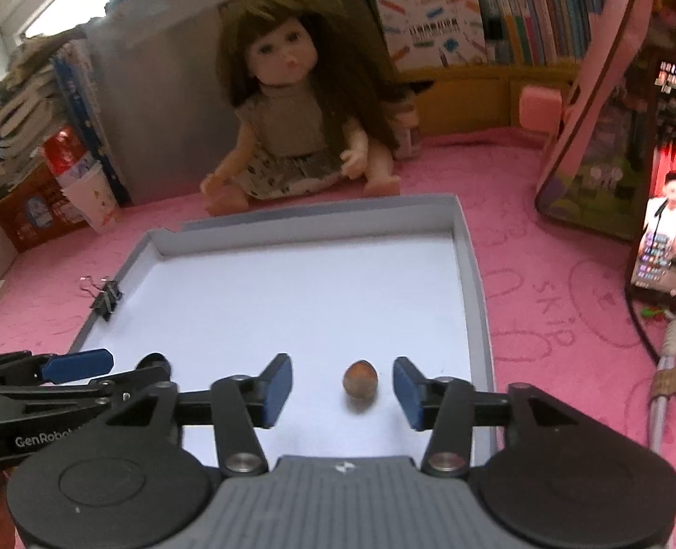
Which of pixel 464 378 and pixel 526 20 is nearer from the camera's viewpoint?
pixel 464 378

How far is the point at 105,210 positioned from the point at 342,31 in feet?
1.369

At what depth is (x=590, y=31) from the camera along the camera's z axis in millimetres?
282

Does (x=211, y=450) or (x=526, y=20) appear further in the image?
(x=526, y=20)

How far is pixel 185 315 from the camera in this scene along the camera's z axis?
0.269m

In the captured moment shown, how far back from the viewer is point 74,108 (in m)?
0.374

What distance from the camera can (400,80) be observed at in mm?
349

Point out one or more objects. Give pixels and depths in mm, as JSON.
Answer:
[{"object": "doll", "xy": [294, 122], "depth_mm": 332}, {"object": "black binder clip", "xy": [106, 297], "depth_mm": 265}, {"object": "small brown nut", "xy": [360, 378], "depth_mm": 182}]

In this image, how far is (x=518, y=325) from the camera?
0.198 meters

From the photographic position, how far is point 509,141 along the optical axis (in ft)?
1.179

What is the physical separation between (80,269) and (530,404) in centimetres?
51.8

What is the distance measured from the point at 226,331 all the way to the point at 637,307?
0.302m

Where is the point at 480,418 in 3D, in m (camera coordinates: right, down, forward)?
(0.039, 0.039, 0.084)

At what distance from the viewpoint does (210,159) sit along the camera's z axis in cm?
44.1

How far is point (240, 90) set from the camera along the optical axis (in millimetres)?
322

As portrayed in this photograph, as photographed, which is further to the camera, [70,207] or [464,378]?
[70,207]

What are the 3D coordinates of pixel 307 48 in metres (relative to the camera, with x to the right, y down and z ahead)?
(-0.030, -0.213, 0.277)

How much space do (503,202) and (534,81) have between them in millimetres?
190
